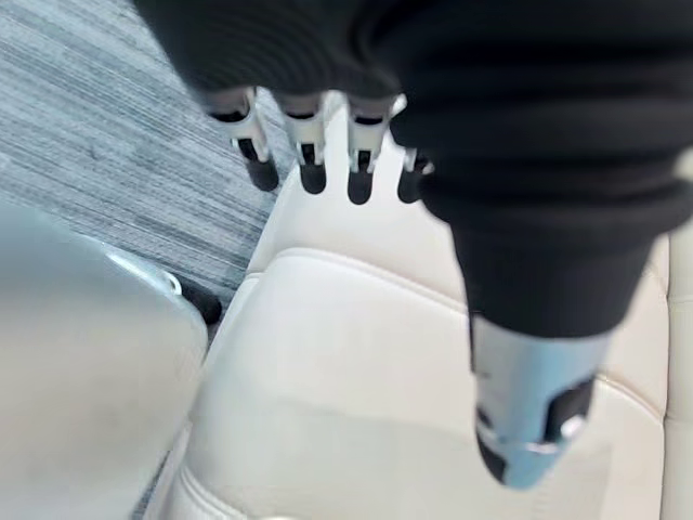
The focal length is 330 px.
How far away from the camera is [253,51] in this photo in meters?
0.06

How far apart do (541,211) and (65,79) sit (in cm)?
76.3

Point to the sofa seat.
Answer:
(357,368)

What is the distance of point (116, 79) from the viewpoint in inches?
22.04

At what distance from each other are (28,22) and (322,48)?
80.7cm

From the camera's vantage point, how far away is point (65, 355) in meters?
0.18

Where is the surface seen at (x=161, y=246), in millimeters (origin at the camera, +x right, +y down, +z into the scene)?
(-319, -39, 541)

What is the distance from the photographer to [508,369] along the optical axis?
0.05 metres

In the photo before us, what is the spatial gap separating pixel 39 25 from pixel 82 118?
0.609 ft

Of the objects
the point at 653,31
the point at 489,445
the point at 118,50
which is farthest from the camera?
the point at 118,50

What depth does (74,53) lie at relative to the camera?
1.786 feet

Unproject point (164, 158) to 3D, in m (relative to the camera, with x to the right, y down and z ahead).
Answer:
(-0.328, -0.191, 0.564)

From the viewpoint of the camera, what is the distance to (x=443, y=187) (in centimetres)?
5.0

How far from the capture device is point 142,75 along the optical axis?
22.68 inches

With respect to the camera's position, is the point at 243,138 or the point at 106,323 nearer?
the point at 243,138

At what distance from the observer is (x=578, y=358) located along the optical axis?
49mm

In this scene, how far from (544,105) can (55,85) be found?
756 mm

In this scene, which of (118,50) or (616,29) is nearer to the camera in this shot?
(616,29)
